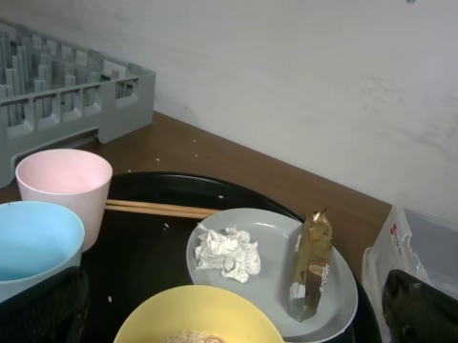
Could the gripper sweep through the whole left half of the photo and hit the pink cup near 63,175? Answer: yes
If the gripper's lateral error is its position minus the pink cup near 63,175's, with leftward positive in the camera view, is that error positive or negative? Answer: negative
